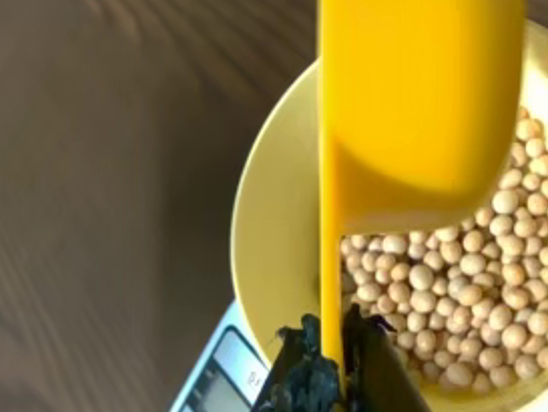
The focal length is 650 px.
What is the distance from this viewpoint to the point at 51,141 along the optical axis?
447 millimetres

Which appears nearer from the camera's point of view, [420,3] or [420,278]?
[420,3]

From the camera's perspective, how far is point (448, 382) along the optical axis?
0.191 metres

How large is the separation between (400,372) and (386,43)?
0.044 metres

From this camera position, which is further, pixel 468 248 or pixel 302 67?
pixel 302 67

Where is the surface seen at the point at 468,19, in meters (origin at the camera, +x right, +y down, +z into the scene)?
(0.028, -0.027, 0.090)

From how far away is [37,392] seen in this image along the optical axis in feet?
1.244

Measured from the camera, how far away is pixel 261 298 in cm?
20.2

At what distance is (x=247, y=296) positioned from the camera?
0.200 meters

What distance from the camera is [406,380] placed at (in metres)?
0.076

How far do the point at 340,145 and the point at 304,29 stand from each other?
258mm

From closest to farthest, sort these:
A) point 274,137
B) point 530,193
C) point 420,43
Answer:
point 420,43 < point 530,193 < point 274,137

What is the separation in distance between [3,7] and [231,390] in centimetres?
43.0

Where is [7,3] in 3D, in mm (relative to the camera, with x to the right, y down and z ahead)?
(-226, -172, 553)

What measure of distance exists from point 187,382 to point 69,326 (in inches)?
4.53

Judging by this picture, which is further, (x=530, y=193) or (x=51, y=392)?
(x=51, y=392)

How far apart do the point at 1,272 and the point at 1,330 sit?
4.0 centimetres

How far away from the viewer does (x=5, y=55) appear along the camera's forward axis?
0.525m

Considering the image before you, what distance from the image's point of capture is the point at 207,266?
0.328 metres

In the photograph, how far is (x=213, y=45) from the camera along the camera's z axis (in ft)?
1.228

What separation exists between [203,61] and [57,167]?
0.129 m

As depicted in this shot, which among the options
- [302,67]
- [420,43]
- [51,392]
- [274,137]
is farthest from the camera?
[51,392]

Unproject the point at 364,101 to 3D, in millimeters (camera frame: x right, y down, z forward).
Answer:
(13, -15, 90)
